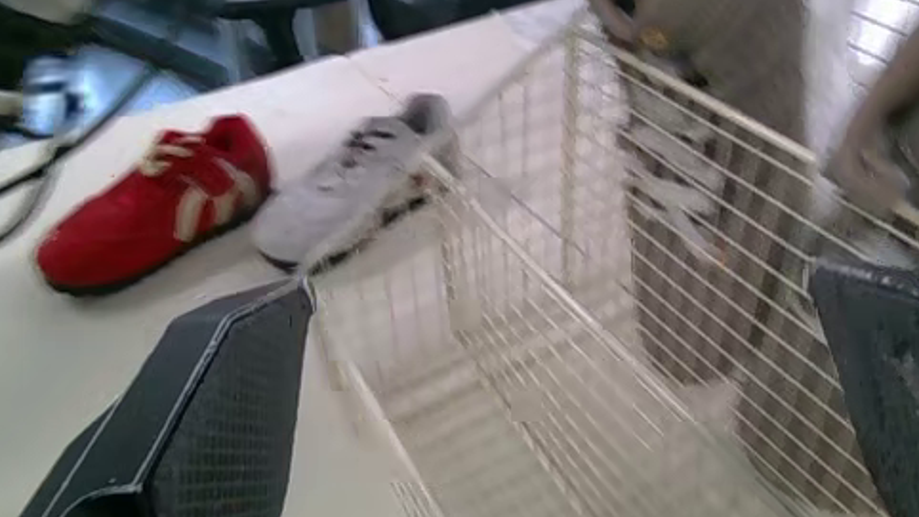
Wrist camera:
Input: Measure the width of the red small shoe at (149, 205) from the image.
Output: 2.5 inches
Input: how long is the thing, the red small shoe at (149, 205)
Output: 6.2 inches
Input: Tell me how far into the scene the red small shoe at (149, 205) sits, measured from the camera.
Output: 18.9 inches
